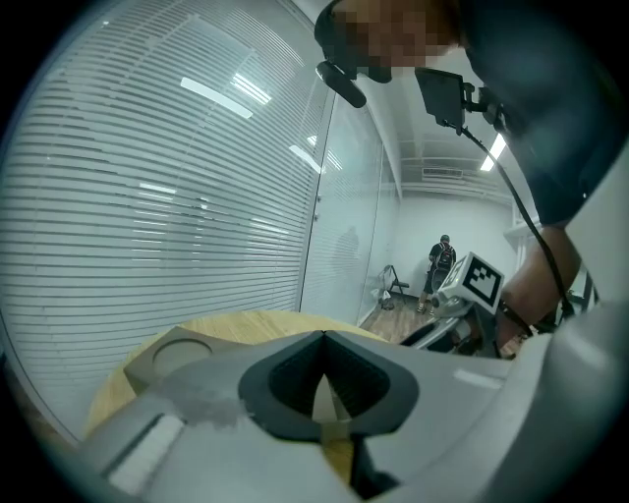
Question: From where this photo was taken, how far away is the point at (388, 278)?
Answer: Roughly 126.3in from the viewpoint.

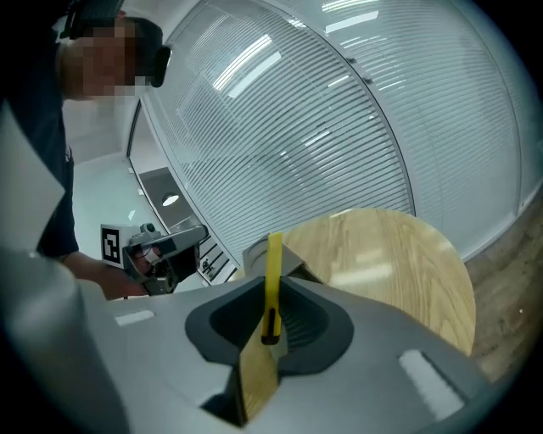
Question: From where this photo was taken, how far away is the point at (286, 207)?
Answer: Roughly 24.4in from the viewpoint.

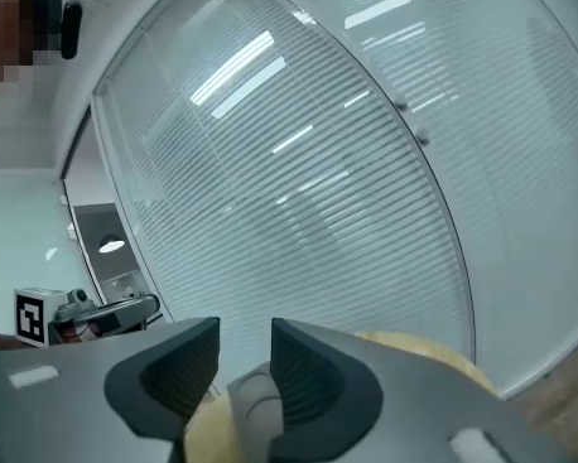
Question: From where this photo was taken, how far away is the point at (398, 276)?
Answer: Roughly 20.1in from the viewpoint.

